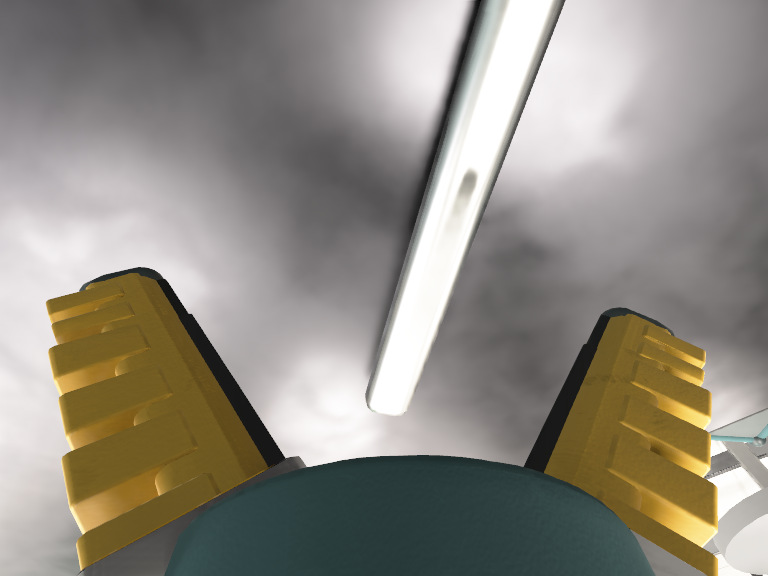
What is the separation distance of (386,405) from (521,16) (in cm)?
20.6

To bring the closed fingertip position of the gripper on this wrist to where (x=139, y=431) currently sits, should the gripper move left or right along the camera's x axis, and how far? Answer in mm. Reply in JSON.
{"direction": "left", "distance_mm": 37}

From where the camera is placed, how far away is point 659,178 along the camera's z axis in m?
0.21

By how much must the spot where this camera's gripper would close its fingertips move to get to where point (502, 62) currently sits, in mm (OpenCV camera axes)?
(44, -98, 39)

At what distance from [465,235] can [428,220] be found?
1.9 cm

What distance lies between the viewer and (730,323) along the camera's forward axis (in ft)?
0.84

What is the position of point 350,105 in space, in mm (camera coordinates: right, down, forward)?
(-15, -81, 184)

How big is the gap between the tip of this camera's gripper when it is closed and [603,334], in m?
0.06

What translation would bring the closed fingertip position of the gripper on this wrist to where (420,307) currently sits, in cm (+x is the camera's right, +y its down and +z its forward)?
(1.8, -0.3, 9.9)

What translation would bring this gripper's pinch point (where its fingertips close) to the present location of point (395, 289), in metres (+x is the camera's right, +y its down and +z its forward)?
(0.006, -0.012, 0.118)

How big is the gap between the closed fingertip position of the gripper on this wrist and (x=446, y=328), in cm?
14.0

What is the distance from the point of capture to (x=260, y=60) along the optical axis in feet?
0.57

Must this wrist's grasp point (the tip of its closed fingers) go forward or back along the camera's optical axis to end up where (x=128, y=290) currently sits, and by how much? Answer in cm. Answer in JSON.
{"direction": "back", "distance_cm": 2.5}

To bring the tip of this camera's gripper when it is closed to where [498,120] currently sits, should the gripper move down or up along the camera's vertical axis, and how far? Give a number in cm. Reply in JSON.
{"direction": "up", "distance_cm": 8.1}

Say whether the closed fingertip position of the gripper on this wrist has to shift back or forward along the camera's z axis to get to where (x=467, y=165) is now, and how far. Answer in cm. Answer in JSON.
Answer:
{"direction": "forward", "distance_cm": 6.0}

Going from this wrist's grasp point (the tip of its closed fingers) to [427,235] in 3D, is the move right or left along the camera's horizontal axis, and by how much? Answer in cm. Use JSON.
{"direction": "right", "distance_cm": 2.0}

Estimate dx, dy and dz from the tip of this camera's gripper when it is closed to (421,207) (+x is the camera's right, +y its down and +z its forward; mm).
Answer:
(17, -51, 79)

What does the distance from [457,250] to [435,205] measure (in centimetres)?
2.5

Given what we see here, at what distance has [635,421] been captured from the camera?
2.98 inches

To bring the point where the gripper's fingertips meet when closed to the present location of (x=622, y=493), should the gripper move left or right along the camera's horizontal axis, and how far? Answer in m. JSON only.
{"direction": "right", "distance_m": 0.036}
